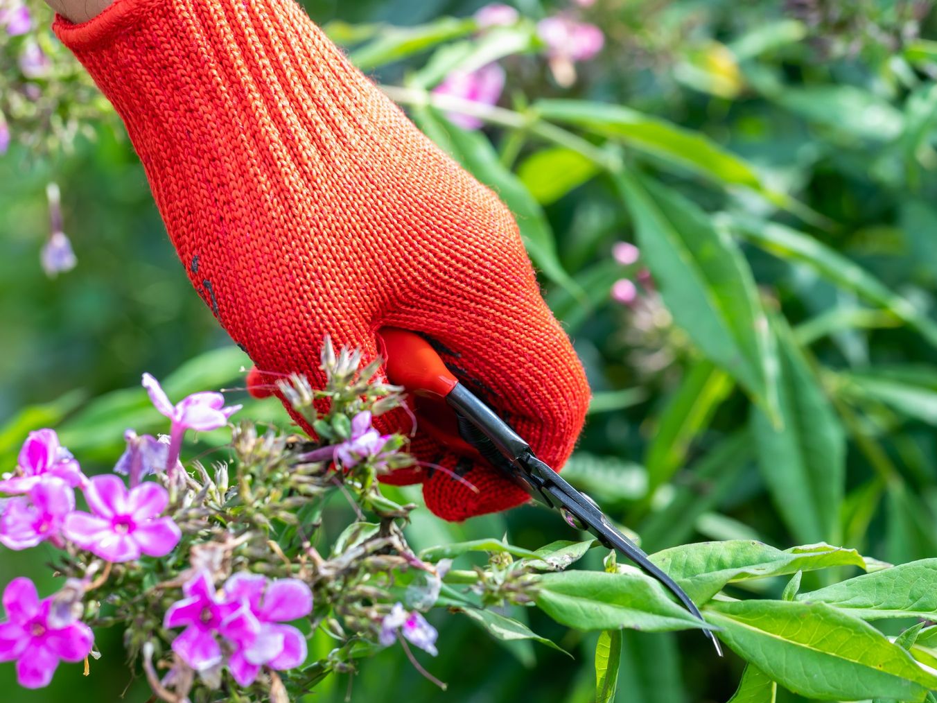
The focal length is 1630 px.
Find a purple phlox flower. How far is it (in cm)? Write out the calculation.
Location: (123, 521)
Endpoints: (69, 515), (180, 528)
Apparent size = √((180 - 69)² + (528 - 515)²) = 112 px
True size ≈ 2.1 cm
Depth = focal length · true size / apparent size = 1630 · 2.1 / 112 = 30.6 cm
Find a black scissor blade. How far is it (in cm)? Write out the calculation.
Location: (619, 541)
Endpoints: (548, 477), (723, 652)
Apparent size = √((723 - 548)² + (652 - 477)²) = 247 px
True size ≈ 5.5 cm
Depth = focal length · true size / apparent size = 1630 · 5.5 / 247 = 36.3 cm
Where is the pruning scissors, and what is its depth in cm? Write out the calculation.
Location: (502, 447)
Endpoints: (382, 337), (721, 654)
Apparent size = √((721 - 382)² + (654 - 337)²) = 464 px
True size ≈ 10.8 cm
Depth = focal length · true size / apparent size = 1630 · 10.8 / 464 = 37.9 cm
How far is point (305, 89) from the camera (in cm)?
38.8
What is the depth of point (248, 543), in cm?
32.0
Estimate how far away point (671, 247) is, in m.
0.576
